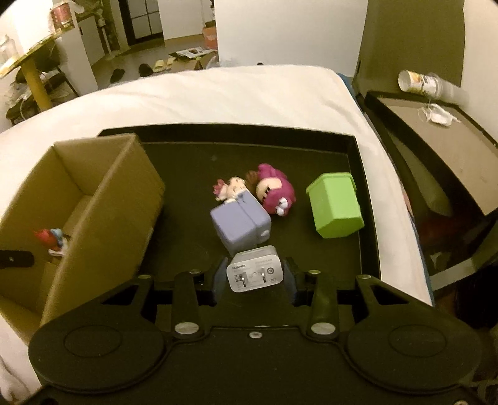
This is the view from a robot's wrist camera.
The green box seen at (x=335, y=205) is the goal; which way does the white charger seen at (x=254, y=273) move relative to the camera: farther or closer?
farther
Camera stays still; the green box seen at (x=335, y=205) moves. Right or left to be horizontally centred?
left
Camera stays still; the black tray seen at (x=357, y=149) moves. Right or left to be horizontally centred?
left
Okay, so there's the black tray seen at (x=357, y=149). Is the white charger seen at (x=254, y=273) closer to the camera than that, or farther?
closer
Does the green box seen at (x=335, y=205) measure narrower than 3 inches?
yep
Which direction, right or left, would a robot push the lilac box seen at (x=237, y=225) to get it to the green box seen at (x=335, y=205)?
right
